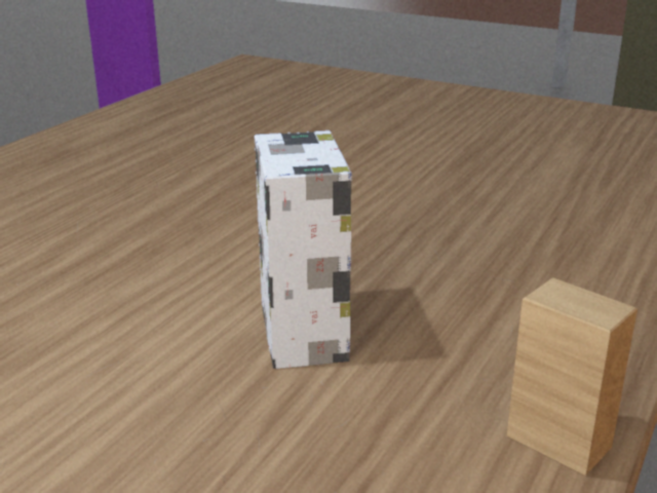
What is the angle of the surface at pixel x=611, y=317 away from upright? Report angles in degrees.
90
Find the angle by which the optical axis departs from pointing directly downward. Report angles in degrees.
63
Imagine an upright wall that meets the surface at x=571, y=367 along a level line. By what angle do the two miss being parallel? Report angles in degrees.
0
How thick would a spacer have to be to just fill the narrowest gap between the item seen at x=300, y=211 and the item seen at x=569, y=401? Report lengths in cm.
11.3
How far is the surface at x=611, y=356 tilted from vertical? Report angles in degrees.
1
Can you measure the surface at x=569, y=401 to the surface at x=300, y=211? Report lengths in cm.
18.0
